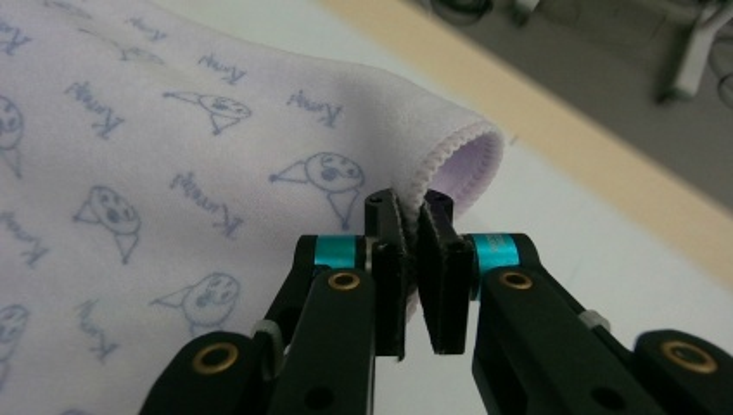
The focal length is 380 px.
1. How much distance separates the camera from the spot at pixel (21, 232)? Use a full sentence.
Looking through the camera, the spot at pixel (21, 232) is about 5.7 in away.
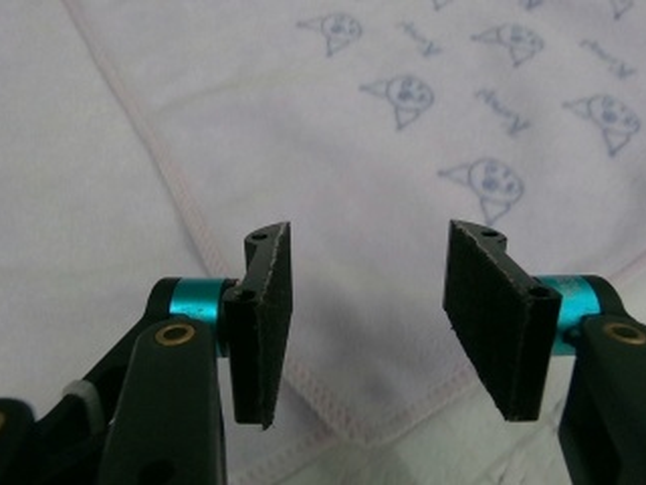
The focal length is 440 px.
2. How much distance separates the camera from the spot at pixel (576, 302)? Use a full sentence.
Looking through the camera, the spot at pixel (576, 302) is about 3.0 in away.
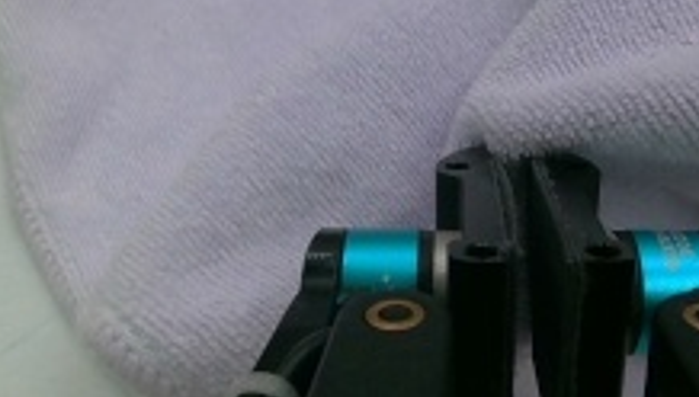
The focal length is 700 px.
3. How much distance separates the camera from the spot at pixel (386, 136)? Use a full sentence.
Looking through the camera, the spot at pixel (386, 136) is about 5.1 in away.
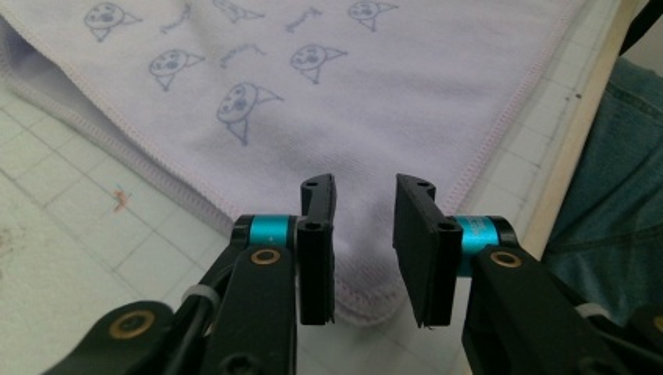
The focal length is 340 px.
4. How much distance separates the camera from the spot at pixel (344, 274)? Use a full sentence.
Looking through the camera, the spot at pixel (344, 274) is about 4.2 in away.
